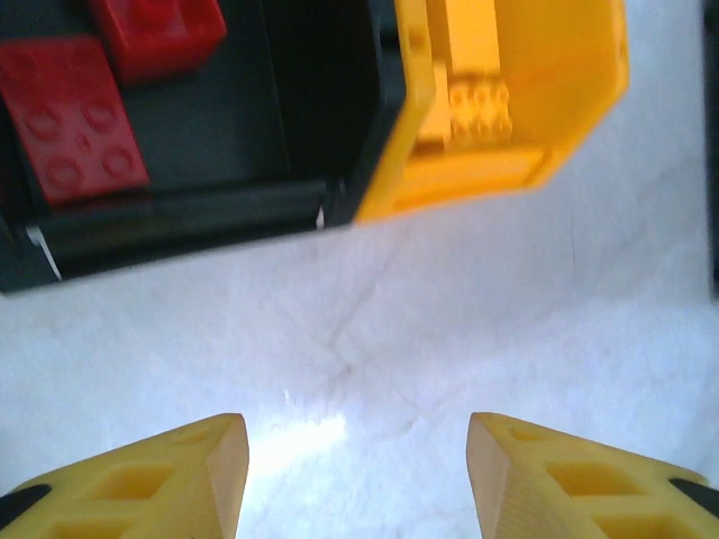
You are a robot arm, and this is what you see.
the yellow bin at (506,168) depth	8.3 in
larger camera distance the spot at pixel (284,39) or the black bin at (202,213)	the spot at pixel (284,39)
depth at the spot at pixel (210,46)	5.8 in
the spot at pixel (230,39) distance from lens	7.1 in
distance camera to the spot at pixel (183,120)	6.9 in
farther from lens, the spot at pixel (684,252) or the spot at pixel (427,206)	the spot at pixel (684,252)
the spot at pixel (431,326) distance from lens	9.8 in
